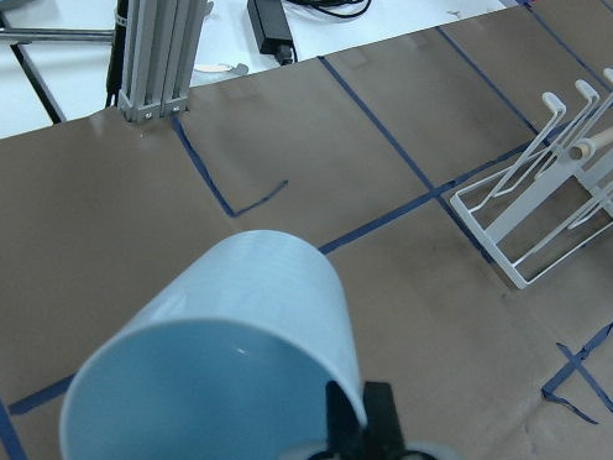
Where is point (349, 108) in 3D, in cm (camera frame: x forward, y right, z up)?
(71.4, 5.4, 15.3)

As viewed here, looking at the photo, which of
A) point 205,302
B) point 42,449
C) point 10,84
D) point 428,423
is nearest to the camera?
point 205,302

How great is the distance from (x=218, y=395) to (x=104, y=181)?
0.415 metres

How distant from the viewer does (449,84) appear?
0.807 metres

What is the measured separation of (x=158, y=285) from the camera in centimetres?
51.2

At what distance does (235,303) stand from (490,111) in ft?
2.431

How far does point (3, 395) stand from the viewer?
430mm

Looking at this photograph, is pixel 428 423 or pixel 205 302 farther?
pixel 428 423

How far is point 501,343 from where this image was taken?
59.6 centimetres

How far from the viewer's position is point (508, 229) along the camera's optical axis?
0.623m

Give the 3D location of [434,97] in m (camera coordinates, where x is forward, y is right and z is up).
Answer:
(0.781, 0.176, 0.183)

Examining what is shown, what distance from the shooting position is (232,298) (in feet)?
0.474

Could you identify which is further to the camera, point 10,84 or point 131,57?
point 10,84

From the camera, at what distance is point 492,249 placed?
0.652 meters

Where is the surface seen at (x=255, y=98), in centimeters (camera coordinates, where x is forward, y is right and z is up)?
(67.0, -6.0, 15.5)

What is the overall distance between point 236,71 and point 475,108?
1.104 ft

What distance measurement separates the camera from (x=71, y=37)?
0.696 metres

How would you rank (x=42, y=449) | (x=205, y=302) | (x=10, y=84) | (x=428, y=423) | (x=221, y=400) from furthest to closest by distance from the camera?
(x=10, y=84) > (x=428, y=423) > (x=42, y=449) > (x=221, y=400) > (x=205, y=302)

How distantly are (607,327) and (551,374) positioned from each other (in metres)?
0.115

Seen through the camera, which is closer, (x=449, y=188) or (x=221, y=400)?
(x=221, y=400)

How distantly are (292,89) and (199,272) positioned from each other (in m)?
0.560

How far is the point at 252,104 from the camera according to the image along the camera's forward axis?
663 millimetres

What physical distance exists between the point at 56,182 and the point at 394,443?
485mm
